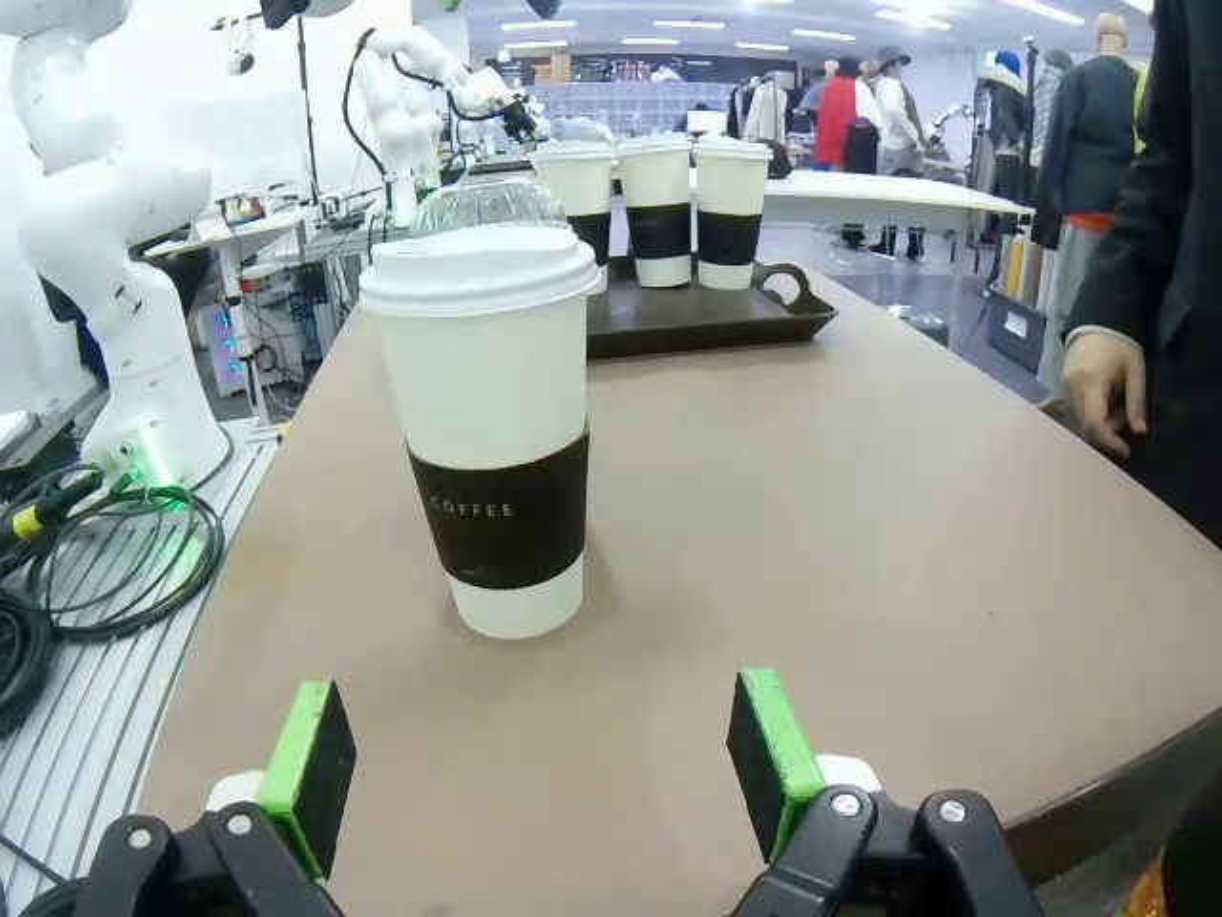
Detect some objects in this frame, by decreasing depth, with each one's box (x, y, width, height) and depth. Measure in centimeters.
- clothed mannequin: [798, 59, 40, 69]; 546.2 cm
- red garment: [813, 76, 44, 92]; 495.2 cm
- clothed mannequin: [815, 57, 67, 193]; 491.2 cm
- clothed mannequin: [871, 46, 53, 214]; 442.8 cm
- clothed mannequin: [983, 52, 46, 236]; 334.9 cm
- white table: [145, 210, 161, 214]; 205.3 cm
- clothed mannequin: [1035, 13, 103, 386]; 195.5 cm
- white table: [764, 170, 269, 124]; 181.3 cm
- white paper coffee cup: [617, 134, 74, 154]; 69.2 cm
- white paper coffee cup: [531, 141, 84, 153]; 68.2 cm
- dark brown serving tray: [588, 258, 250, 103]; 67.6 cm
- clear plastic container: [411, 176, 158, 63]; 33.2 cm
- white paper coffee cup: [361, 225, 237, 413]; 21.8 cm

